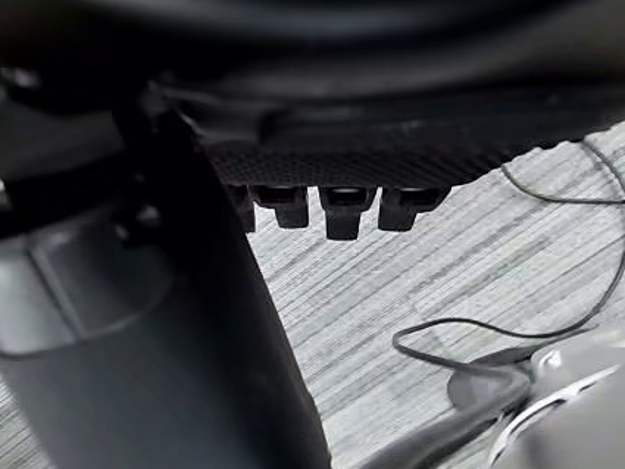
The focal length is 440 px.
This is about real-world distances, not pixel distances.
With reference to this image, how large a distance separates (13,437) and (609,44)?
98.8 cm

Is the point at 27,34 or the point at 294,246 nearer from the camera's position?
the point at 27,34

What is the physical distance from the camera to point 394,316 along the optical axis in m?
0.602

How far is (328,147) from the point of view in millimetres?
66

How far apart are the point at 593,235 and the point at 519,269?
94 mm

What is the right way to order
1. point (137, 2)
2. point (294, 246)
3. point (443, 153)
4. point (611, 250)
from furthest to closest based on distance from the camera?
point (294, 246)
point (611, 250)
point (443, 153)
point (137, 2)

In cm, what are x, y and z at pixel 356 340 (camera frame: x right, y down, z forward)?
(6.2, 14.9, 61.1)

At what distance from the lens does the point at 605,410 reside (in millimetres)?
218

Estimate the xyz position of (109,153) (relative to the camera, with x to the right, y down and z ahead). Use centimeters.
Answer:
(-2.3, -0.9, 5.2)

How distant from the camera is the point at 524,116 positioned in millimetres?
63

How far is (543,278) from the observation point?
0.562 m

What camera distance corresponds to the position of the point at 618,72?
0.191 feet

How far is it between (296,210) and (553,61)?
0.101 m

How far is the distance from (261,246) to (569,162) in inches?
17.07

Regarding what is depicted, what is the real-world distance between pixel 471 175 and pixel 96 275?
66 millimetres

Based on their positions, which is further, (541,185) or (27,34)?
(541,185)

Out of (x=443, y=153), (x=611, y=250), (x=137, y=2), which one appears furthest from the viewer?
(x=611, y=250)

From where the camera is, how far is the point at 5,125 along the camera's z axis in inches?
2.03

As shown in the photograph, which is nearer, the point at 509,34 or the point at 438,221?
the point at 509,34

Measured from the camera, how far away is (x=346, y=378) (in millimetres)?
605

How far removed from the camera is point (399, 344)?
59.2cm

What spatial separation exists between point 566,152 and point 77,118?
64.6 centimetres

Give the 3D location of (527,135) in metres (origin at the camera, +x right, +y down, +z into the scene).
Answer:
(0.031, -0.014, 0.066)
